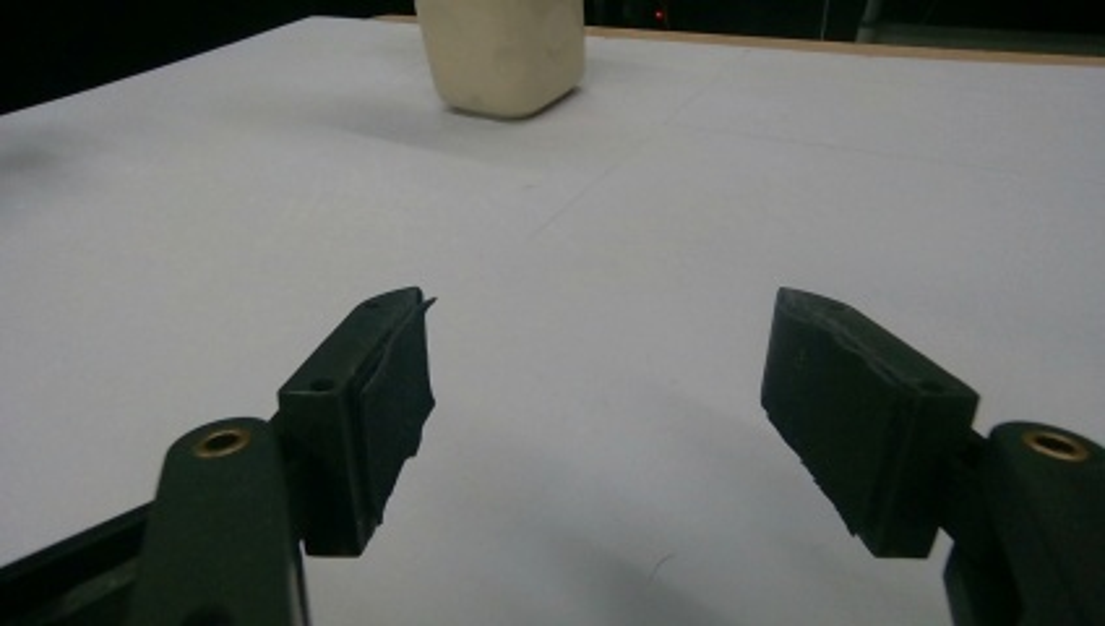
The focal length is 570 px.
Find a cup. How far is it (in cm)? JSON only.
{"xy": [501, 50], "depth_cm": 31.1}
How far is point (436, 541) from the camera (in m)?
0.14
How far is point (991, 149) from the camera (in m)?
0.26
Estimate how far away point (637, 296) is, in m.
0.20
